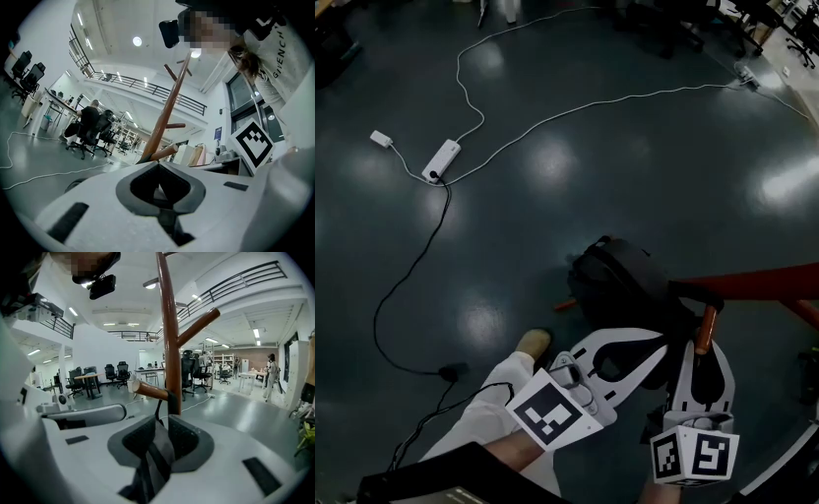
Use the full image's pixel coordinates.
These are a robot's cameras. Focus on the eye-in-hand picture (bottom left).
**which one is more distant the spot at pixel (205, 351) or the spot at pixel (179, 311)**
The spot at pixel (179, 311).

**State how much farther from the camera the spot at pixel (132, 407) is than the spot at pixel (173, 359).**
1.48 m.

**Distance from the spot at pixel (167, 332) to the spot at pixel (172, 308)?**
0.06 m.

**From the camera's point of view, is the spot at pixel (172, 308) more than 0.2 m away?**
No.

